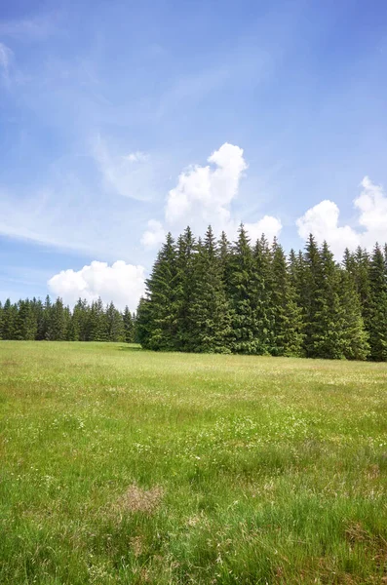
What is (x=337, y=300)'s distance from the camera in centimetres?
5491

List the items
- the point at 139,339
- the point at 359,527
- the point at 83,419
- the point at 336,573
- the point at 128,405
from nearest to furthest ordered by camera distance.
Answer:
the point at 336,573
the point at 359,527
the point at 83,419
the point at 128,405
the point at 139,339

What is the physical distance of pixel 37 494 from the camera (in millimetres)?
5188

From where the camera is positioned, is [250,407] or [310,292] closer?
[250,407]

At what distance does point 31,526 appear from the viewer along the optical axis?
400 centimetres

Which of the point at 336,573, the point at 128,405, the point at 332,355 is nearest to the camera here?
the point at 336,573

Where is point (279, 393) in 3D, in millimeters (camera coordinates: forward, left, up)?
(15969, -4248, -4996)

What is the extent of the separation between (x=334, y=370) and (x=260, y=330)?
27.8 m

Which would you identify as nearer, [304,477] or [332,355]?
[304,477]

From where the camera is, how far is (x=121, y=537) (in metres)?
3.98

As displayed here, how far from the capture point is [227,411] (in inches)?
459

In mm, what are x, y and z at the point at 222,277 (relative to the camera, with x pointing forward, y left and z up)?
(62156, -5637, 2912)

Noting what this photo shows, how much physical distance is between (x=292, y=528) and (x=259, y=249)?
58.0 meters

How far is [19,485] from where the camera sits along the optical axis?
5523 mm

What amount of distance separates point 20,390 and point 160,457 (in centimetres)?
972

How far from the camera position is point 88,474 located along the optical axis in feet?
20.4

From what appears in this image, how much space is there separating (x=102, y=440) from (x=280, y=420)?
5.65m

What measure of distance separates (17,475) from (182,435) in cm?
428

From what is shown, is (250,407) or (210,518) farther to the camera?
(250,407)

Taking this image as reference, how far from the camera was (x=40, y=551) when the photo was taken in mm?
3576

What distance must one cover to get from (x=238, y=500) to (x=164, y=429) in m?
5.18

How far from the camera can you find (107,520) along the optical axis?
425 cm

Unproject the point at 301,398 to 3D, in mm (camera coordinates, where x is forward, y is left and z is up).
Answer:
(14594, -4897, -4786)
